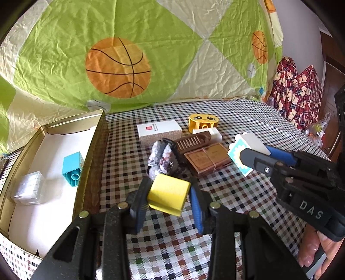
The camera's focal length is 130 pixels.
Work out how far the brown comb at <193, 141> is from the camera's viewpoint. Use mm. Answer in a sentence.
The brown comb at <193, 141> has a depth from the camera of 208 mm.
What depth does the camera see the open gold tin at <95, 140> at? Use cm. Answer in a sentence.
The z-distance from the camera to the open gold tin at <95, 140> is 17.6 cm.
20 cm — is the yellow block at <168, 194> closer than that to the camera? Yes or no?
Yes.
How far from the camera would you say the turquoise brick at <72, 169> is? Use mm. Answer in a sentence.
The turquoise brick at <72, 169> has a depth from the camera of 142 mm.
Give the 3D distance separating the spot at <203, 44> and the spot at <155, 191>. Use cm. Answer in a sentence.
The 3D distance between the spot at <203, 44> and the spot at <155, 191> comes to 38.8 cm.
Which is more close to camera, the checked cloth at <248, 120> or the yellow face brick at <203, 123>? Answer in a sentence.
Between the checked cloth at <248, 120> and the yellow face brick at <203, 123>, the one more in the foreground is the yellow face brick.
